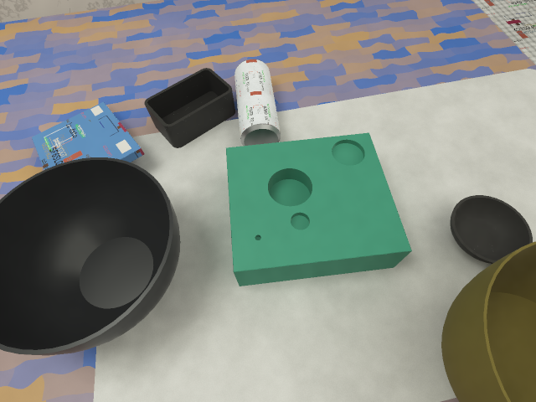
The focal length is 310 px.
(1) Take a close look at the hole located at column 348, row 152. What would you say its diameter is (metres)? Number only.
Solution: 0.038
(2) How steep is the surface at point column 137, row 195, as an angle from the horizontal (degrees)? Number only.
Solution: 65
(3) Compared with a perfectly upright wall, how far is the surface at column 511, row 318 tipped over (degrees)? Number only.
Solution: 90
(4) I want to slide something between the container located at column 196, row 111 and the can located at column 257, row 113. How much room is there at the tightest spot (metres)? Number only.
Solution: 0.005
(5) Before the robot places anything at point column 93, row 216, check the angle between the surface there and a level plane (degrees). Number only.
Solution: 48
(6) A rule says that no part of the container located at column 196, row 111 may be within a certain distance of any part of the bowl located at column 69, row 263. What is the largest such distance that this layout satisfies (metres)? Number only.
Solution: 0.097
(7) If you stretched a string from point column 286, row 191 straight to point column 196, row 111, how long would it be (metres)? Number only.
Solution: 0.165
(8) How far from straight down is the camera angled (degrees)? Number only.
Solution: 29
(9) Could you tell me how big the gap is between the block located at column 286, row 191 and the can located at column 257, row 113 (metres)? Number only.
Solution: 0.028
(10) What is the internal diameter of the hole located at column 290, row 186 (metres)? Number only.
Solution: 0.049
